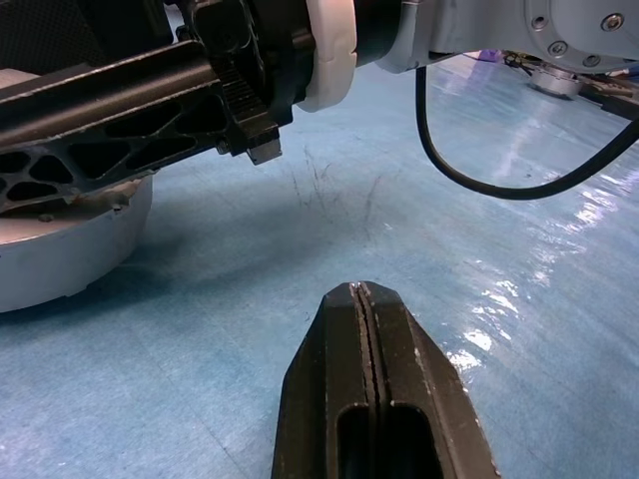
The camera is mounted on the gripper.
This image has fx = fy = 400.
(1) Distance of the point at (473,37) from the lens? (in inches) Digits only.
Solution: 4.8
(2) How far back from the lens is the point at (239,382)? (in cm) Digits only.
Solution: 11.3
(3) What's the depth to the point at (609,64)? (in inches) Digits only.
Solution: 4.9
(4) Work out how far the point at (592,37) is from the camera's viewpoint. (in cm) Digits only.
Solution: 11.4
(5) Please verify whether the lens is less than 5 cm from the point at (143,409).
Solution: No
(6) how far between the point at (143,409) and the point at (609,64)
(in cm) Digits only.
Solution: 17.2
